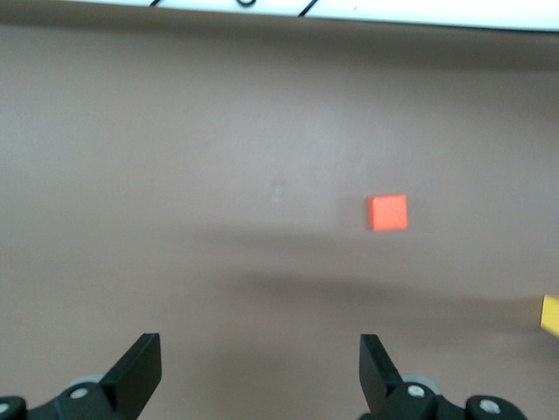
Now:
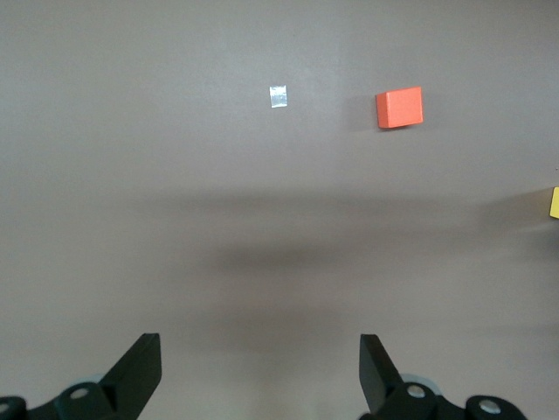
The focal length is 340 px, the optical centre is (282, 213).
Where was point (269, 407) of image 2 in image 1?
out of view
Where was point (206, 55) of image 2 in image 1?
[219, 151]
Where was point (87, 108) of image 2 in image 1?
[114, 186]
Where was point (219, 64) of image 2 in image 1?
[229, 159]
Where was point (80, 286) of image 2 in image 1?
[82, 340]
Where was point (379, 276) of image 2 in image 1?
hidden
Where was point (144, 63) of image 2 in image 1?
[166, 153]
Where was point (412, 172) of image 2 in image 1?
[399, 269]
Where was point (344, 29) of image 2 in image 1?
[340, 138]
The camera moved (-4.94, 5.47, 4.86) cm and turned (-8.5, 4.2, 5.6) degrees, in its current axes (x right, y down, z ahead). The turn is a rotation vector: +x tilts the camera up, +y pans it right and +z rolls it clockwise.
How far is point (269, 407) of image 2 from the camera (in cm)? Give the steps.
Same point in image 1: out of view, so can't triangulate
Depth by eye ≈ 65.0 cm
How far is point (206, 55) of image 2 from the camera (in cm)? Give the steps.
Same point in image 1: (219, 151)
Lens distortion: small
With the camera's turn undone = (219, 151) rotated by (8.5, -4.2, -5.6) degrees = (181, 104)
Disparity in y = 104 − 55 = 49 px
Pixels from centre = 104 − 213 = -109 px
Depth = (focal length × move down − pixels from centre × move ahead) ÷ disparity = (340 × 5.47 − (-109) × 4.86) ÷ 49 = (1859.8 − (-529.74)) ÷ 49 = 2389.54 ÷ 49 = 48.8 cm
